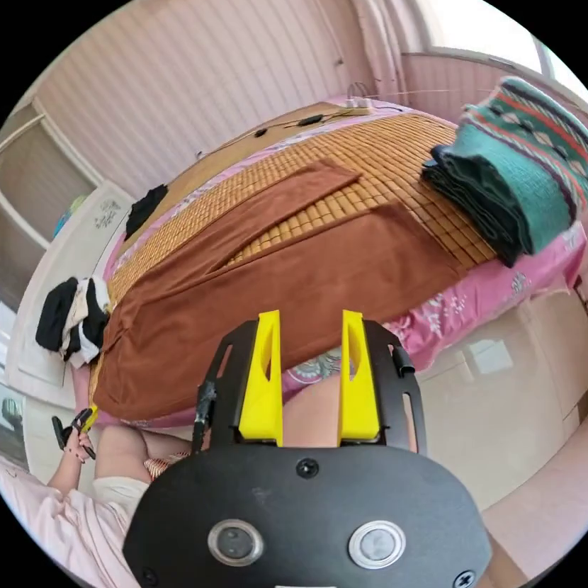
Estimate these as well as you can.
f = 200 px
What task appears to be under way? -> A pair of brown trousers appears to be in the process of being folded.
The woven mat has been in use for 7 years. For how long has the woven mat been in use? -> The woven mat has been in use for 7 years.
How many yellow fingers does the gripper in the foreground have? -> The gripper in the foreground has two yellow fingers.
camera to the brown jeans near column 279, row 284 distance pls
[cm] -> Approximately 32.0 centimetres.
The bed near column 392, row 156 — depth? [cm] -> Approximately 40.3 centimetres.
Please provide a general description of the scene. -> The photo shows a bedroom with a bed covered by a woven mat over pink patterned fabric, on which several textiles have been placed. A window and a curtain are visible at the upper right, and a person is partly in view at the lower left. A gripper occupies the foreground.
